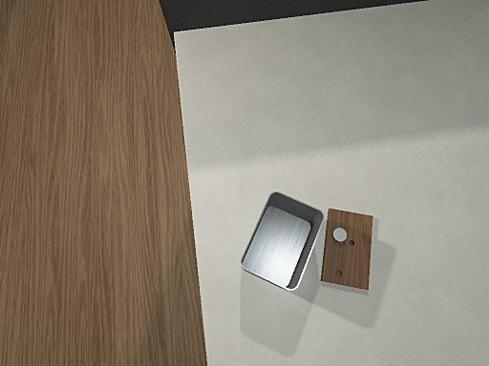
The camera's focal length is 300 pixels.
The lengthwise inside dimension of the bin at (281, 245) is 12.0 centimeters.
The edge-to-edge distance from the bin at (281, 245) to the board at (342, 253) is 2.5 centimeters.
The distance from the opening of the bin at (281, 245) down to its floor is 9.0 centimeters.
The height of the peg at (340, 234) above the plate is 0.9 centimeters.
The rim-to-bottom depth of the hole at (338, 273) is 0.7 centimeters.
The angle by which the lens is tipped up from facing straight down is 18°.
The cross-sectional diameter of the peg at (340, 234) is 2.3 centimeters.
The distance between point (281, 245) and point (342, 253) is 10.3 centimeters.
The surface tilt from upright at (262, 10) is 0°.
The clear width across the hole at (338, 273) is 1.2 centimeters.
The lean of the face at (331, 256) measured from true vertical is 90°.
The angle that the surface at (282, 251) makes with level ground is 0°.
